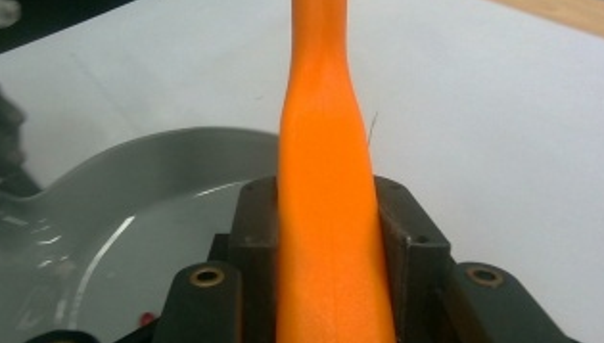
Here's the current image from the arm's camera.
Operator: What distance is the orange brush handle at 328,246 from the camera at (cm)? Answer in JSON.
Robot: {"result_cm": 8.4}
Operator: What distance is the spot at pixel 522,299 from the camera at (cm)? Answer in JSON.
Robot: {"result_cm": 6.5}
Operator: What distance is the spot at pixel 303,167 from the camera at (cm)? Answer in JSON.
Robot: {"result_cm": 9.6}
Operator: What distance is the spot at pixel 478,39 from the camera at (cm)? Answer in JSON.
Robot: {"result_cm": 32.2}
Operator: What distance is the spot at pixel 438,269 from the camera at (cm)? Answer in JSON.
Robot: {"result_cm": 7.6}
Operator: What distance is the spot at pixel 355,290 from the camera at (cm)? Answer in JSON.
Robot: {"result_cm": 7.8}
